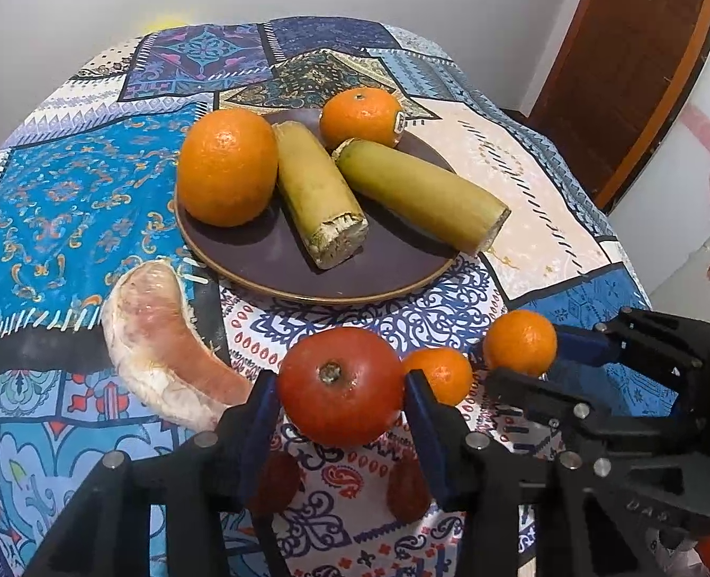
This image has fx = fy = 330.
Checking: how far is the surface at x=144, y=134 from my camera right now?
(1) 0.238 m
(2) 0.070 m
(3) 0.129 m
1

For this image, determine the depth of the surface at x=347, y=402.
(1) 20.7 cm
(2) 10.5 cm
2

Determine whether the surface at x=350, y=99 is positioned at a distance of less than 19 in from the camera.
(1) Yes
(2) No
1

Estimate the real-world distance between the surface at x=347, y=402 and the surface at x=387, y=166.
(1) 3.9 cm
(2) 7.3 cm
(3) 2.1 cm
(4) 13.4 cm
4

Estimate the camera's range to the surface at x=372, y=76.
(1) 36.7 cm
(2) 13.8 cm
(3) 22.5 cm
1

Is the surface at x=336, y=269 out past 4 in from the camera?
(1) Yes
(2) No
1

